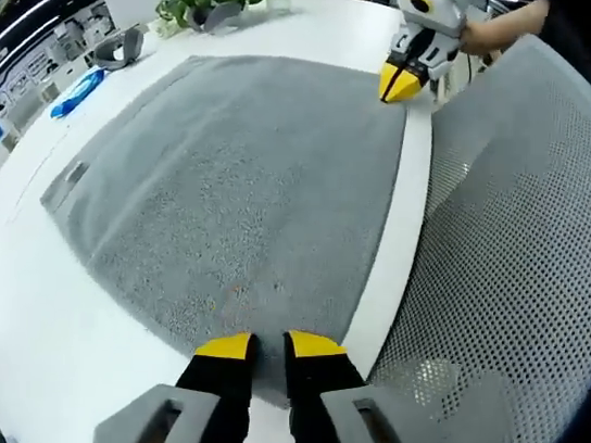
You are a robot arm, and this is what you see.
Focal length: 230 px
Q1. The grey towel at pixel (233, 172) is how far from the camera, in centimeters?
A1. Depth: 17.7 centimetres.

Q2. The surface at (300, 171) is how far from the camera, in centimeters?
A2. Depth: 17.7 centimetres.

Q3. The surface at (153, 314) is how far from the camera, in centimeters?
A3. Depth: 12.3 centimetres.

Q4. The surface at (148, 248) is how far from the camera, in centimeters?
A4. Depth: 14.5 centimetres.

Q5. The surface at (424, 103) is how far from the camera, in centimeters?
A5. Depth: 24.2 centimetres.

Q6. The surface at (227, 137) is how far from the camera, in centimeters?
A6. Depth: 19.7 centimetres.

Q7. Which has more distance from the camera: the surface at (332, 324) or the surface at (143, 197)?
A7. My answer is the surface at (143, 197).

